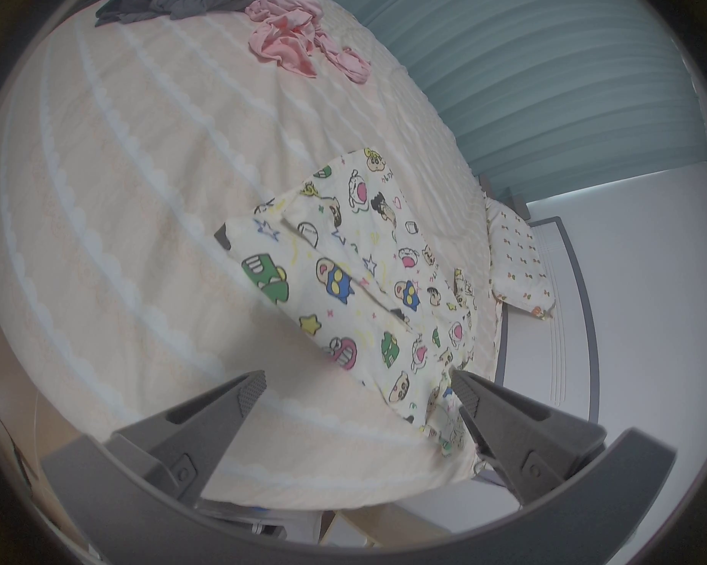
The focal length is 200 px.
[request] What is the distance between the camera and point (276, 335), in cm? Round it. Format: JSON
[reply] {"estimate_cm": 17}
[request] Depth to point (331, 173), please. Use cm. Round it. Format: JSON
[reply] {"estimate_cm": 23}
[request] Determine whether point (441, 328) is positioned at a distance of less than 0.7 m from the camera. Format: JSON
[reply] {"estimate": true}
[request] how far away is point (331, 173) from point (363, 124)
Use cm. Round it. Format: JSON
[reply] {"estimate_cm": 19}
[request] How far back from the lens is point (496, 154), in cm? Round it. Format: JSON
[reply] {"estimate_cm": 104}
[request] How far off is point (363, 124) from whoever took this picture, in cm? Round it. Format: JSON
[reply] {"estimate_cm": 31}
